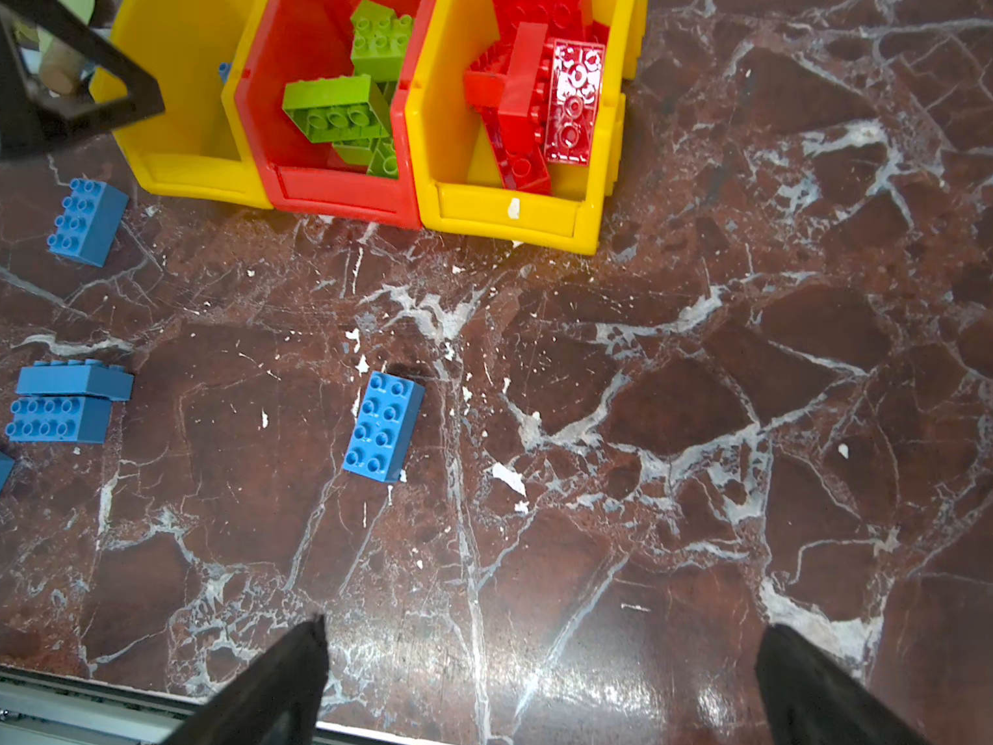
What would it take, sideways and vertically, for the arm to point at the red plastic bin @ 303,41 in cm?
left by 16.1 and up by 15.6
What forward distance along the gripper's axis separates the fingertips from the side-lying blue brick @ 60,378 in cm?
23.6
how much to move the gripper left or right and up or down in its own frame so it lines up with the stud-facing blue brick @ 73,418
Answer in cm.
left by 34.4 and down by 7.6
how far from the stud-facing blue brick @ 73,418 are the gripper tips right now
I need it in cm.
42.0
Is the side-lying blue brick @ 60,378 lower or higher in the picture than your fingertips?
higher
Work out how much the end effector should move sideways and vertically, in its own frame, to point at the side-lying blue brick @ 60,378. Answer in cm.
left by 34.7 and down by 4.8
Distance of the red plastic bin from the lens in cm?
31.2
